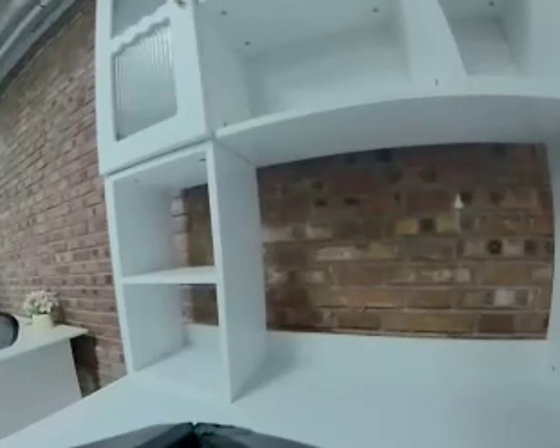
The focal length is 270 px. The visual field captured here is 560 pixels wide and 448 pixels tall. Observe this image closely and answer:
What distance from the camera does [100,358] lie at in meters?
0.946

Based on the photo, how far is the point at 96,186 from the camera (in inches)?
38.22

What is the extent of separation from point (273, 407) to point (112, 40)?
90.6cm

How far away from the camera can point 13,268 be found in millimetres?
1188

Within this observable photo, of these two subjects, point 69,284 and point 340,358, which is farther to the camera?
point 69,284

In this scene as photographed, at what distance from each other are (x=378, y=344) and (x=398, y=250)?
23.3cm

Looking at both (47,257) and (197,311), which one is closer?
(197,311)

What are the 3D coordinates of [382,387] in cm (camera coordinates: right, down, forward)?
(23.0, 32.0, 51.1)

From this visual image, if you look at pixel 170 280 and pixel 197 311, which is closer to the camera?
pixel 170 280

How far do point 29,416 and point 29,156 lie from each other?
1384 millimetres

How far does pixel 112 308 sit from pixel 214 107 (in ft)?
2.933

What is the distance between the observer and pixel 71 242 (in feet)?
3.319

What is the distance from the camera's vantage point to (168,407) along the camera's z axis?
1.354 ft

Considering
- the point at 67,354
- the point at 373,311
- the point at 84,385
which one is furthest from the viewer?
the point at 84,385

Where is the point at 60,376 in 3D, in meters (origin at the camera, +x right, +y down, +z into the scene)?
(-0.886, 0.612, 0.756)

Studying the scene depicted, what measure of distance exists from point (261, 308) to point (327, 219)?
28.7 cm

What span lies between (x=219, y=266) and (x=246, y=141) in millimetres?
243

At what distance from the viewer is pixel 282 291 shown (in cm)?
75.9

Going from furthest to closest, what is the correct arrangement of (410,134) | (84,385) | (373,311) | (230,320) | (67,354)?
(84,385) > (67,354) > (373,311) > (410,134) > (230,320)

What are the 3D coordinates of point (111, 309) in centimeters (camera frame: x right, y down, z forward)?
(-68.8, 33.9, 93.4)

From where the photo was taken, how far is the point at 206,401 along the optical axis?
0.447 meters

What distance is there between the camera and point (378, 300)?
698mm

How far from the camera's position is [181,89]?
0.488 meters
